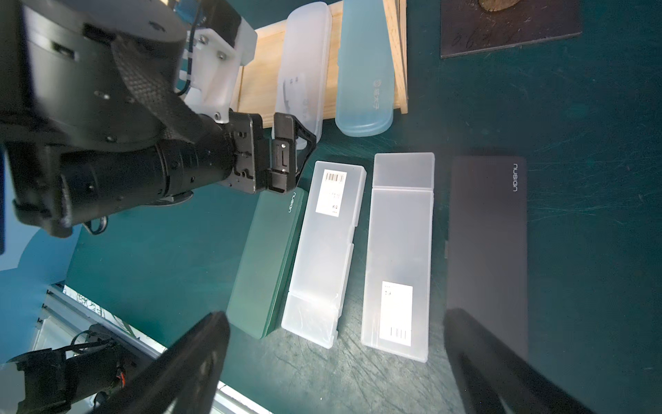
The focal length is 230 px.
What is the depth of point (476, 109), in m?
0.286
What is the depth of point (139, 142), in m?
0.142
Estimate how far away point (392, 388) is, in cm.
26.4
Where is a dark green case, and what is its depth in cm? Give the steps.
Pixel: (270, 250)
Edges: (242, 253), (292, 267)
Apparent span = sqrt((292 - 242)**2 + (267 - 253)**2) = 52 px
Physical span ~ 7.9 cm
Distance = focal length * physical span / apparent span = 230 * 7.9 / 52 = 34.9 cm
